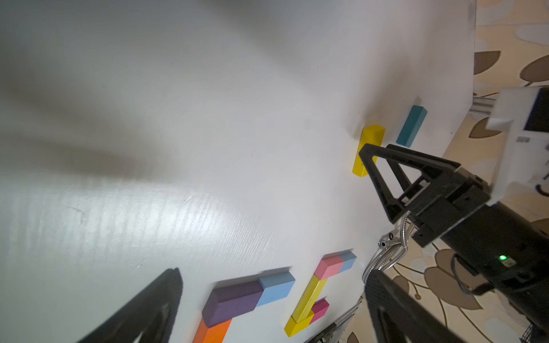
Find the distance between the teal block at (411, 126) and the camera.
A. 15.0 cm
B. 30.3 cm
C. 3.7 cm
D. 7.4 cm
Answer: B
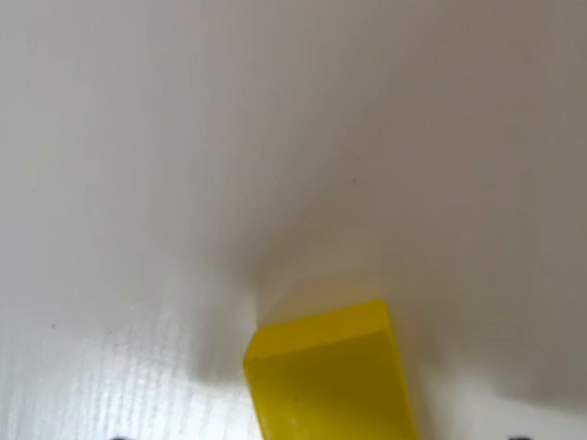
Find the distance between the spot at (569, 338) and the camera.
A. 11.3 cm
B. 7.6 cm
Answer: A
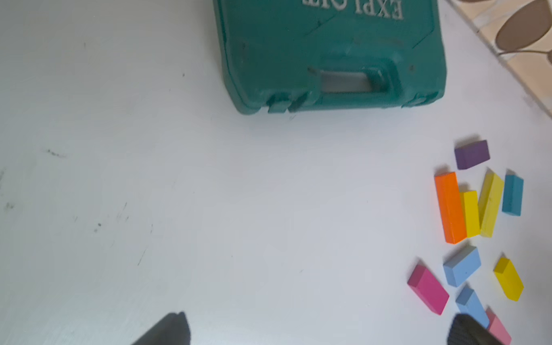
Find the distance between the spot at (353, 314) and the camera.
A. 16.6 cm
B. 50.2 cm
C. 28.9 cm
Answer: C
